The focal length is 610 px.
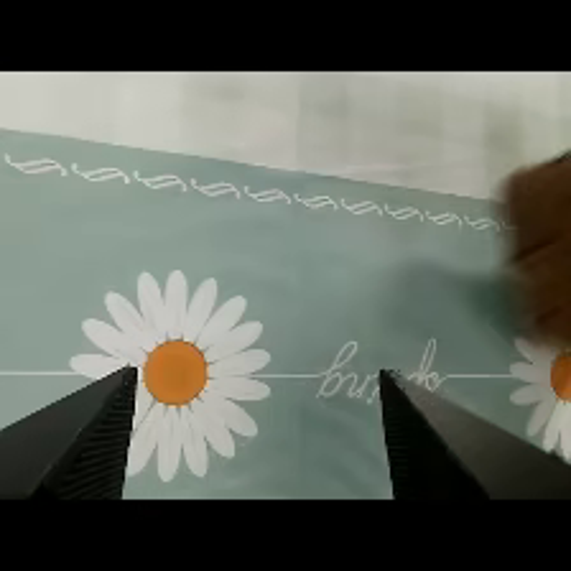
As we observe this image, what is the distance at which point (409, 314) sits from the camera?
0.419 m

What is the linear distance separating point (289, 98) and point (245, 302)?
138 mm

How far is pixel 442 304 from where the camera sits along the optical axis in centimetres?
43.1

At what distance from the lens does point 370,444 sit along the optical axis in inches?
15.65

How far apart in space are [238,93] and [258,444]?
0.717 feet

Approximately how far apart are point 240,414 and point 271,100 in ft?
0.654

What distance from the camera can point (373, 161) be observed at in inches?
16.55

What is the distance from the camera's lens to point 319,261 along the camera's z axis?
39.7 centimetres

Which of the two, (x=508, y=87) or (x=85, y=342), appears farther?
(x=508, y=87)

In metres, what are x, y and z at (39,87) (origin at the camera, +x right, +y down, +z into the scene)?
(-0.126, -0.115, 0.339)

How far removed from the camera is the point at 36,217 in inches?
13.05

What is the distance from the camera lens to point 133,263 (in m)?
0.349

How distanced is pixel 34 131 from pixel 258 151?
133mm

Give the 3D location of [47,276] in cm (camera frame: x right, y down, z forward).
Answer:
(-11.8, -1.0, 33.0)

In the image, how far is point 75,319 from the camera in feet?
1.094

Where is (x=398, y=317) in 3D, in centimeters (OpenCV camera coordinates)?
(9.0, 1.5, 41.6)

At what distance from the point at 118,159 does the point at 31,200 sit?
54mm

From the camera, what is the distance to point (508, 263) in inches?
18.02

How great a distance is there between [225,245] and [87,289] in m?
0.086
